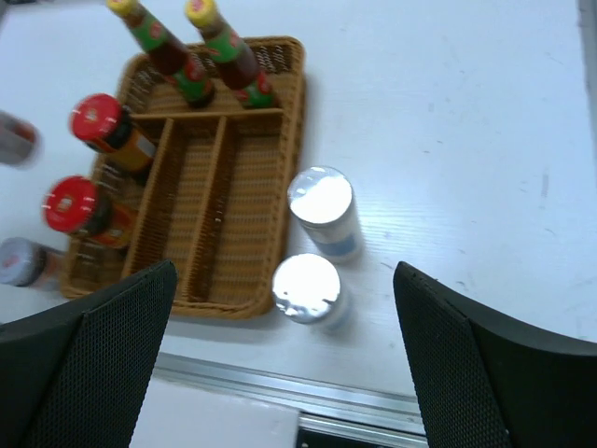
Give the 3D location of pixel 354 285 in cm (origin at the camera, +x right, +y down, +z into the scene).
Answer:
(6.8, 6.7, 44.3)

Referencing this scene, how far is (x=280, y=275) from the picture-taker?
0.311 m

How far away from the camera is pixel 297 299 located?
300 millimetres

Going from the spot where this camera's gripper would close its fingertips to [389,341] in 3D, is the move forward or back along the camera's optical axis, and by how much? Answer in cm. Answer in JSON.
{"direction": "forward", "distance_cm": 26.4}

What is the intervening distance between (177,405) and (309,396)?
0.162 metres

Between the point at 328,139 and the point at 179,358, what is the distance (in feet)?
1.163

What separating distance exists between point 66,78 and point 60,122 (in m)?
0.101

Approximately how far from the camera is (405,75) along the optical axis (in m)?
0.523

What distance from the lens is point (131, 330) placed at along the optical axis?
113mm

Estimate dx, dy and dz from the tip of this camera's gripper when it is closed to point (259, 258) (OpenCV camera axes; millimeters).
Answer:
(-44, 20, 324)

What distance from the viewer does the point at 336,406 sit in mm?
406

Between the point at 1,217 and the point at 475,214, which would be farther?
the point at 1,217

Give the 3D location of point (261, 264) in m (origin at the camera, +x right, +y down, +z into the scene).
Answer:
(-0.048, 0.045, 0.469)

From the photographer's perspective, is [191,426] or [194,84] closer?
[191,426]

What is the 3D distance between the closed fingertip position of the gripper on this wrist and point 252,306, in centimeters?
26.2

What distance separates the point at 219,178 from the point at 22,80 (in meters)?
0.547

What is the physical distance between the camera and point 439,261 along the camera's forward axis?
429mm

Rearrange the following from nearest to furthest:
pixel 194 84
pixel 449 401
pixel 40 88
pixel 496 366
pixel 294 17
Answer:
1. pixel 496 366
2. pixel 449 401
3. pixel 194 84
4. pixel 294 17
5. pixel 40 88

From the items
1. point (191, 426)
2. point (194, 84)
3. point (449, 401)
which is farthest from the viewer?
point (194, 84)

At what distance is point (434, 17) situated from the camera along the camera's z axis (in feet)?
1.785

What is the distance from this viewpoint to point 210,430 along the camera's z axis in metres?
0.421

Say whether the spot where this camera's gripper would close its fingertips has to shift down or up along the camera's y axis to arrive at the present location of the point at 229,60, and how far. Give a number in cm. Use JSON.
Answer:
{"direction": "up", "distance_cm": 21.6}

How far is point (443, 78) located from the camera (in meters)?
0.506

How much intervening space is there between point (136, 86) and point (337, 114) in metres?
0.327

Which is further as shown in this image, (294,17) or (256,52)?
(294,17)

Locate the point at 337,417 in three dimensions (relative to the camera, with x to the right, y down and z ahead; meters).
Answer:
(0.043, 0.208, 0.403)

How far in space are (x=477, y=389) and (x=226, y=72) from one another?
44.7cm
